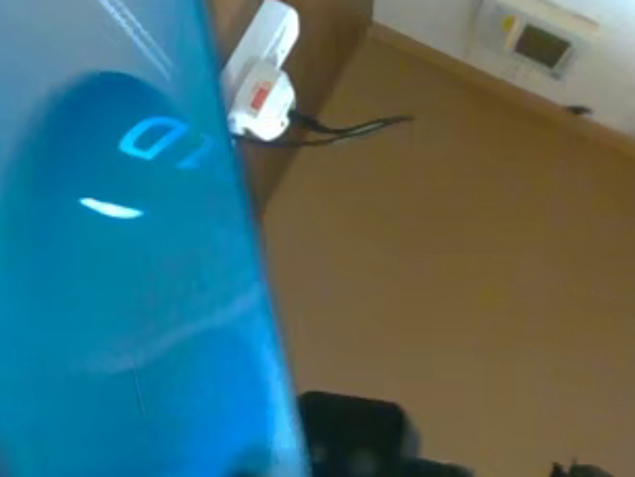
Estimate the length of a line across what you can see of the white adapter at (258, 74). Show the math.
True span ≈ 11.5 cm
Edge pixels: (255, 136), (263, 2)
Span in the image = √((263 - 255)² + (136 - 2)²) = 134 px
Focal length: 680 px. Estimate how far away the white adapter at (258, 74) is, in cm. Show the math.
Depth = focal length × true span / span in the image = 680 × 11.5 / 134 = 58.4 cm
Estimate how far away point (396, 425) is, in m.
0.23
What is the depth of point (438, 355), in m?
0.89
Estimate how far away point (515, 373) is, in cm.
87.7
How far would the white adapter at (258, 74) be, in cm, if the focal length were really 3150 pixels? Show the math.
Depth = focal length × true span / span in the image = 3150 × 11.5 / 134 = 270.3 cm
